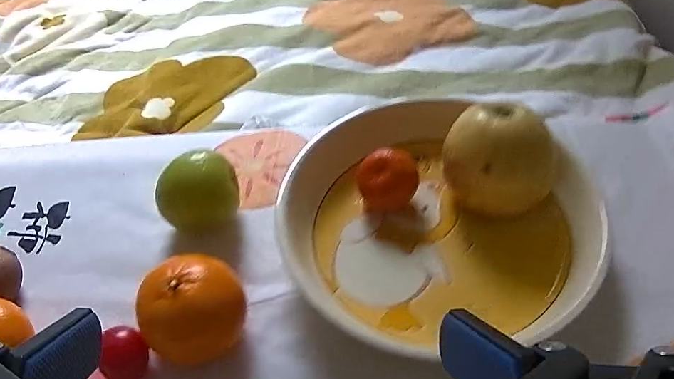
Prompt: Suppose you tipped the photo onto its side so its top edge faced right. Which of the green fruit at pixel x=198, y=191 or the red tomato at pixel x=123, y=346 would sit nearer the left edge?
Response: the red tomato

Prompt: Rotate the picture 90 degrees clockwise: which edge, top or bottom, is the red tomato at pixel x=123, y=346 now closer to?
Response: top

